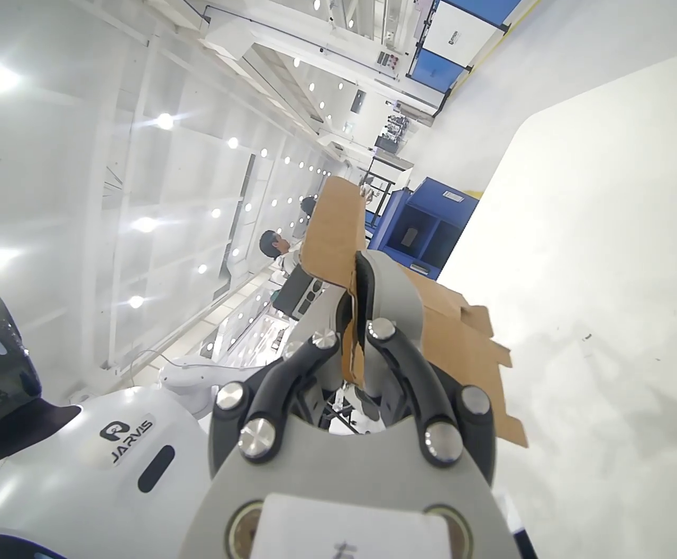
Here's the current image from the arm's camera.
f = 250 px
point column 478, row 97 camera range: 373.0 cm
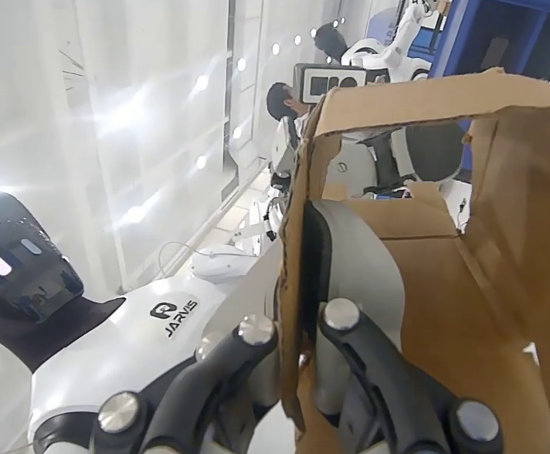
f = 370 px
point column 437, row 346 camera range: 14.2 cm
